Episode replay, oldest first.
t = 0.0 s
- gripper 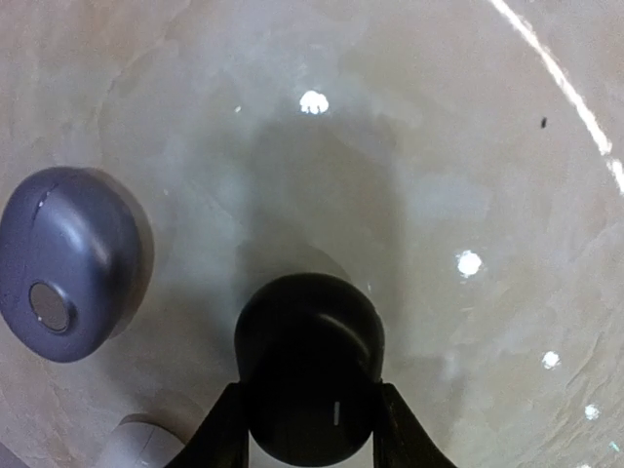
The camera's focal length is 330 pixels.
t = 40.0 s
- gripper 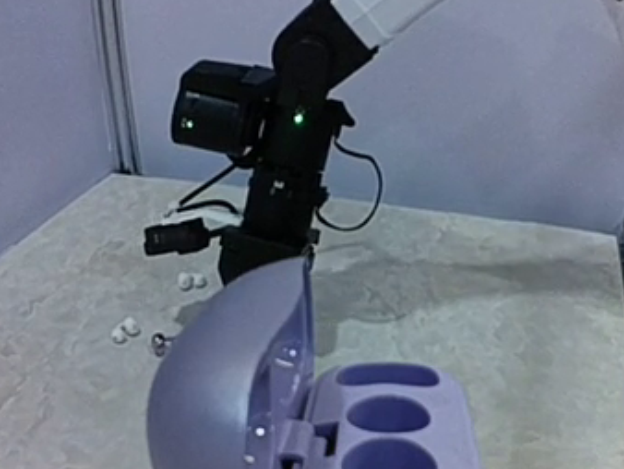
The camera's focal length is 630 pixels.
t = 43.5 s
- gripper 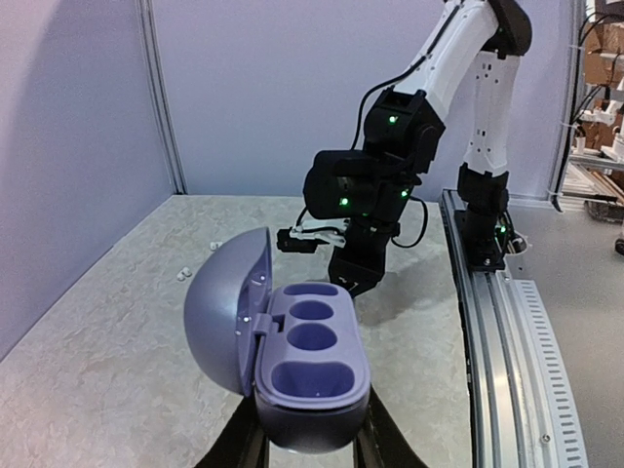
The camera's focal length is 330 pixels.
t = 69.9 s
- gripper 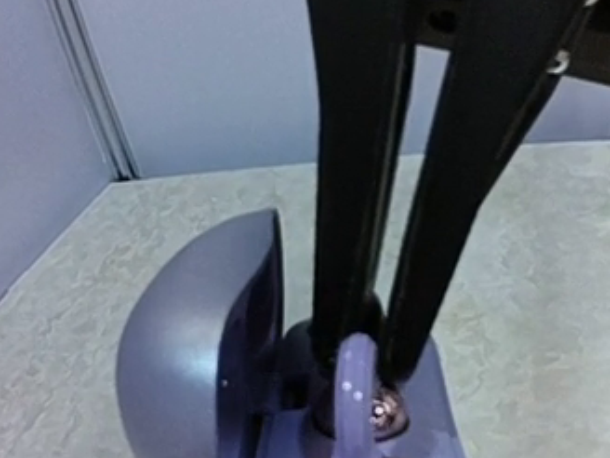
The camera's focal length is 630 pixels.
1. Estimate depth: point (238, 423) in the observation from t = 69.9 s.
~7.3 centimetres
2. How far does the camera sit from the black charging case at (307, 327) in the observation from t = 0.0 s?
~7.2 centimetres
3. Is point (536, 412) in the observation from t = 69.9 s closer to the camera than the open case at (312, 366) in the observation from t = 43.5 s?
Nope
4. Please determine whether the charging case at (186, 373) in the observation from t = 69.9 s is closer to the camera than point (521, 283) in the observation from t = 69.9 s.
Yep
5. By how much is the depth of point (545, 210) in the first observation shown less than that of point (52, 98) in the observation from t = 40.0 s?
70.3 centimetres
